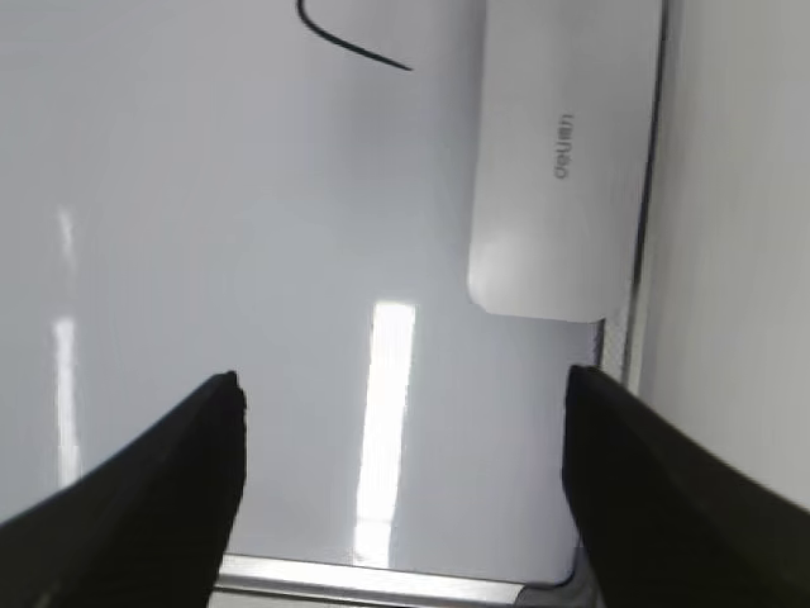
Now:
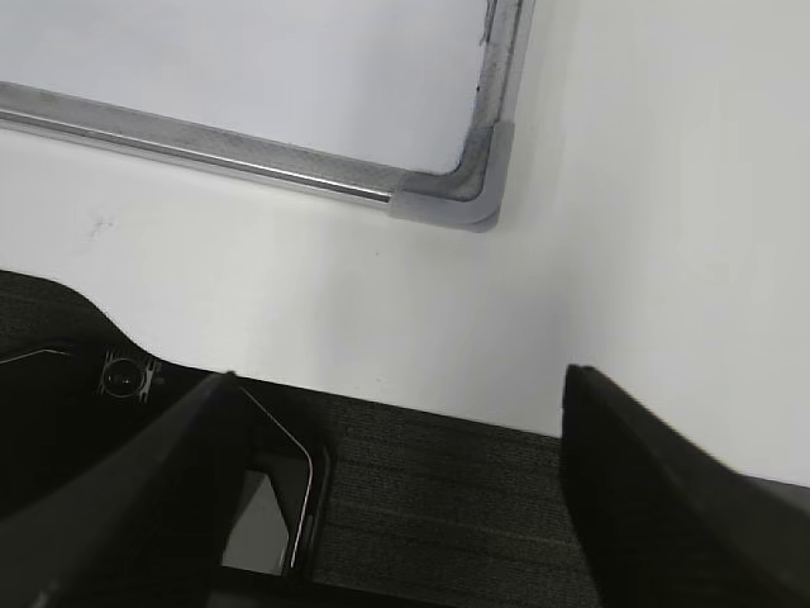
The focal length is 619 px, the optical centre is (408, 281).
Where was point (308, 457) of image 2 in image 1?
hidden
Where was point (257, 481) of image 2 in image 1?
hidden
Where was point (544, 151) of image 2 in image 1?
hidden
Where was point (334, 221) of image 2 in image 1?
out of view
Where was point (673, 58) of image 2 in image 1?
[776, 430]
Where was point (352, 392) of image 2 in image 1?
out of view
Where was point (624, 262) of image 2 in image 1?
out of view
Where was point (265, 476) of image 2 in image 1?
hidden
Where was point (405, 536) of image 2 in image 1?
hidden
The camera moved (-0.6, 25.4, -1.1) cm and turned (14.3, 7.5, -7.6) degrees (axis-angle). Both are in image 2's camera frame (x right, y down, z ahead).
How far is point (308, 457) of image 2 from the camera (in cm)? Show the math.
Same point in image 1: hidden, so can't triangulate
Depth by eye ≈ 92.3 cm
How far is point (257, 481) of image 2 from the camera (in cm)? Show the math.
Same point in image 1: hidden, so can't triangulate
Depth by eye ≈ 86.3 cm
